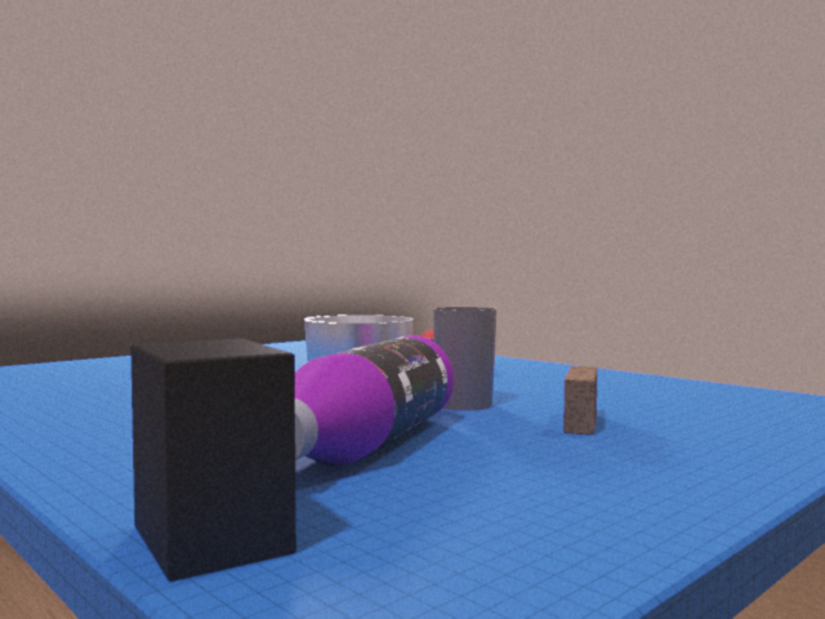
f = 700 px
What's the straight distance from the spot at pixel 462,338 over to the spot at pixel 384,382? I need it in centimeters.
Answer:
about 15.1 centimetres
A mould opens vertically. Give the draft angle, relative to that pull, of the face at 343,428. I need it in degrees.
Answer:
about 8°
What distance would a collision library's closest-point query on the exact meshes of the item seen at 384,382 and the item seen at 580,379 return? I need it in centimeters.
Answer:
about 7.6 centimetres
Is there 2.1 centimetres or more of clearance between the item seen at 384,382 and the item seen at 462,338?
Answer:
yes
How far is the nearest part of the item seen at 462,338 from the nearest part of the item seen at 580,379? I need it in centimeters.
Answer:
about 5.9 centimetres
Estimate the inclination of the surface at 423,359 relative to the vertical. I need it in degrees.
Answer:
about 41°
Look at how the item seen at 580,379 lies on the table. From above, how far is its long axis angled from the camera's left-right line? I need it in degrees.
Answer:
about 74°
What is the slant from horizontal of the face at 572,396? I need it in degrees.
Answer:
about 90°
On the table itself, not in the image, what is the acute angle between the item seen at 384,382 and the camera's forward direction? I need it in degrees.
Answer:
about 21°
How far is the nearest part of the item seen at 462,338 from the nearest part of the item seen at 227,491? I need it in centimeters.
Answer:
about 23.9 centimetres
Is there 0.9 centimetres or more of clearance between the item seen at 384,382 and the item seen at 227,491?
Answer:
yes
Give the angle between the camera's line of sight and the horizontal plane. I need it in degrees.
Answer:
about 4°
